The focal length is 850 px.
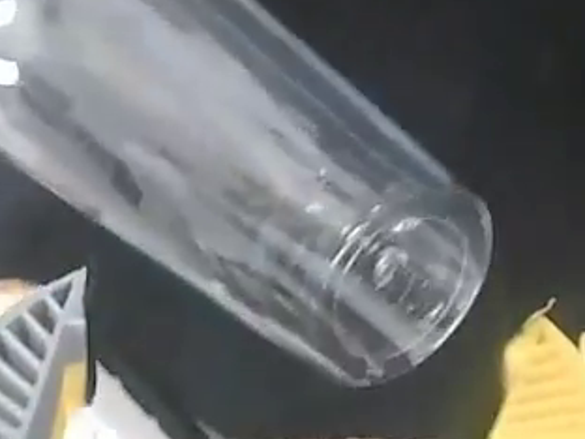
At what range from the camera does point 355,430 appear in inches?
8.66

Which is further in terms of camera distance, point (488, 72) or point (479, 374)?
point (479, 374)

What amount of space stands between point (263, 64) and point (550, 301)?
0.291ft

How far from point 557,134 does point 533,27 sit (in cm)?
2.4

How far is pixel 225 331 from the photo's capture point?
0.198m

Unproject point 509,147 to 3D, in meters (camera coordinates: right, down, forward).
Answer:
(0.043, -0.015, 0.176)

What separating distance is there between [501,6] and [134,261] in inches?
3.56

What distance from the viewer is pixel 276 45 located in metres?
0.157

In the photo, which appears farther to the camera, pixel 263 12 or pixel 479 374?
pixel 479 374

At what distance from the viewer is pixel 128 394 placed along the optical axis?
8.10 inches

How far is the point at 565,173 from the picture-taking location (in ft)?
0.595

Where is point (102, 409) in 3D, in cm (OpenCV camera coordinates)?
(-4.4, 4.5, 19.8)

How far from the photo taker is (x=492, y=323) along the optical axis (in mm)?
202

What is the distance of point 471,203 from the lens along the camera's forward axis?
0.584ft

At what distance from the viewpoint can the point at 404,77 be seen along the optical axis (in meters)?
0.165

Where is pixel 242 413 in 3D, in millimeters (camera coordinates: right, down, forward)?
(-13, 48, 215)

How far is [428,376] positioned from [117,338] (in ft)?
0.244

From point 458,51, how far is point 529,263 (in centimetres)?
5.4

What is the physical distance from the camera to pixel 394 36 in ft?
0.526

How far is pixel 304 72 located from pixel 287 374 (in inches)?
3.16
